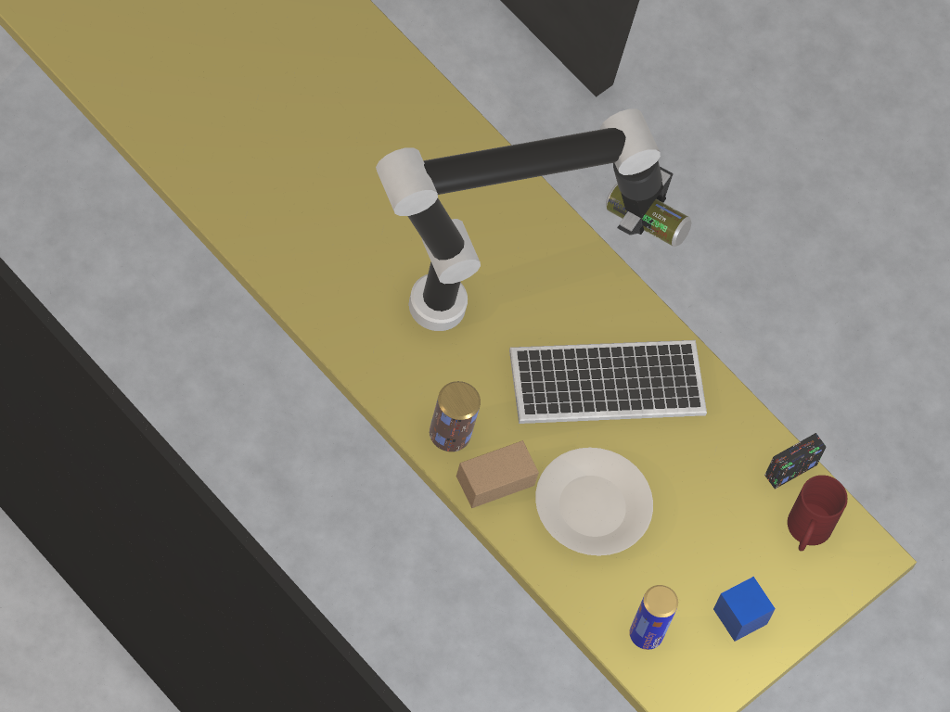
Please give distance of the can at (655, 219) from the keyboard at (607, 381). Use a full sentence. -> The segment joining the can at (655, 219) and the keyboard at (607, 381) has a length of 0.9 ft.
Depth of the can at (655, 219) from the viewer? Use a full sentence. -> The camera is separated from the can at (655, 219) by 18.1 ft.
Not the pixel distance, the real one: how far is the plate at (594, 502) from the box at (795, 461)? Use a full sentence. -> Measured point to point, the plate at (594, 502) and the box at (795, 461) are 1.0 ft apart.
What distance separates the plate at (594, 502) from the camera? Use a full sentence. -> Measured from the camera, the plate at (594, 502) is 17.8 ft away.
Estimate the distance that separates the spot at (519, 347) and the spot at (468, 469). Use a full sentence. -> The estimated distance from the spot at (468, 469) to the spot at (519, 347) is 0.8 ft.
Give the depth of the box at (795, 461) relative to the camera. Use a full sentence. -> Along the camera's viewing axis, the box at (795, 461) is 17.8 ft out.
